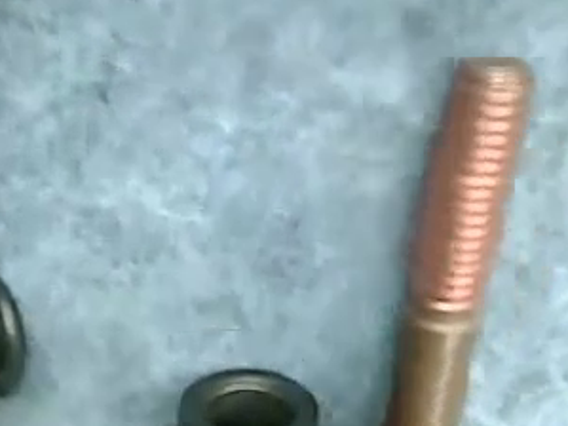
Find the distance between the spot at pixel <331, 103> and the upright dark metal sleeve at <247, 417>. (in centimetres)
4.1 centimetres

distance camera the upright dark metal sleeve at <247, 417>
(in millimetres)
107 millimetres

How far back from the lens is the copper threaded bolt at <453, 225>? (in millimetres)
95 millimetres

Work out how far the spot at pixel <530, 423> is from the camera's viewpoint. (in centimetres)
11.4 centimetres

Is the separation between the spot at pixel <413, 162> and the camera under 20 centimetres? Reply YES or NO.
YES

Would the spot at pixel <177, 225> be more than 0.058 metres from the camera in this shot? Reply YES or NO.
YES

